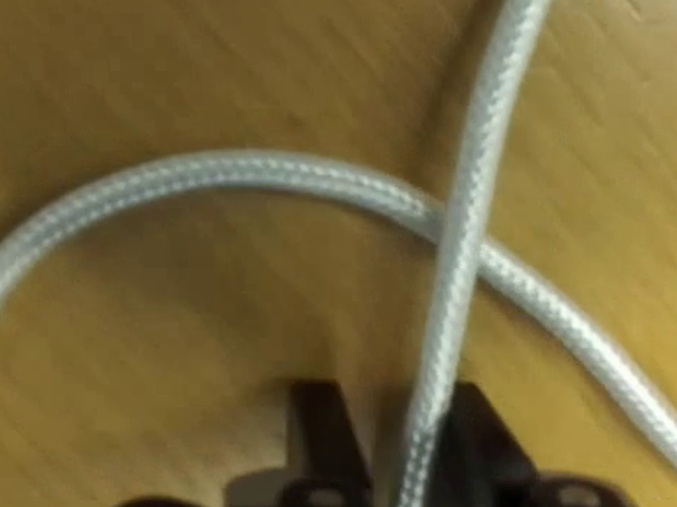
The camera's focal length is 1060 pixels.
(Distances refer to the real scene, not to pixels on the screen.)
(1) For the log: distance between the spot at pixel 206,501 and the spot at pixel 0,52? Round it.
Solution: Just about 0.08 metres.
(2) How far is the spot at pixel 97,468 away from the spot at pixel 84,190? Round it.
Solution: 0.05 metres
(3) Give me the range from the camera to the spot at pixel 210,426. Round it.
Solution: It's about 0.18 metres away.
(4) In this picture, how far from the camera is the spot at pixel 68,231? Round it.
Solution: Looks like 0.16 metres.
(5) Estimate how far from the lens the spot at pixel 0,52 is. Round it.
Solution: It's roughly 0.16 metres from the lens.
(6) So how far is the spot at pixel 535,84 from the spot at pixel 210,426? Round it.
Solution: It comes to 0.07 metres.
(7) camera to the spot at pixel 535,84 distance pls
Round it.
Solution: The spot at pixel 535,84 sits about 0.17 metres away.
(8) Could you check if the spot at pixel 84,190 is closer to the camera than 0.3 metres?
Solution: yes
